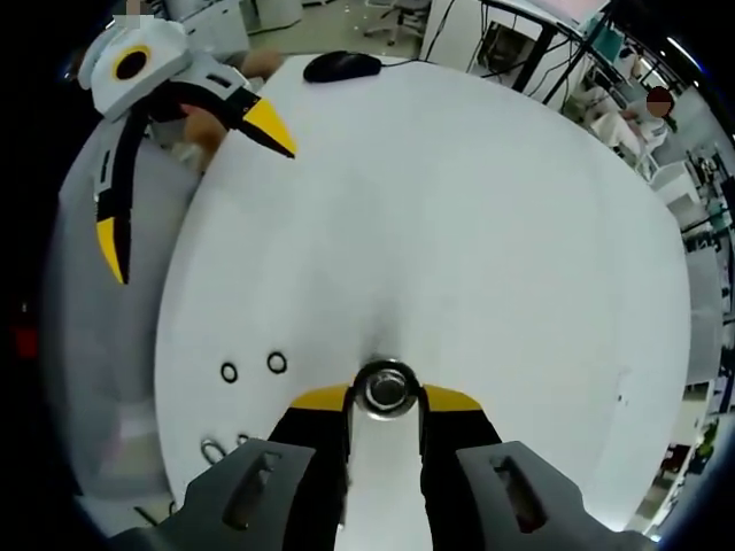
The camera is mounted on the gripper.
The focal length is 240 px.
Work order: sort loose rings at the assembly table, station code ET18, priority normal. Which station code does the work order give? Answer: ET18
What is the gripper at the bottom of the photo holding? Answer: A round, shiny metal part
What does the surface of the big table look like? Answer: It is plain white and smooth, with no printed pattern.
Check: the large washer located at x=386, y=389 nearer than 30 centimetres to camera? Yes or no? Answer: yes
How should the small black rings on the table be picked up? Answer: Gently, one at a time, by the edges
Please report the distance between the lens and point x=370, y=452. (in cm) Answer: 16.7 centimetres
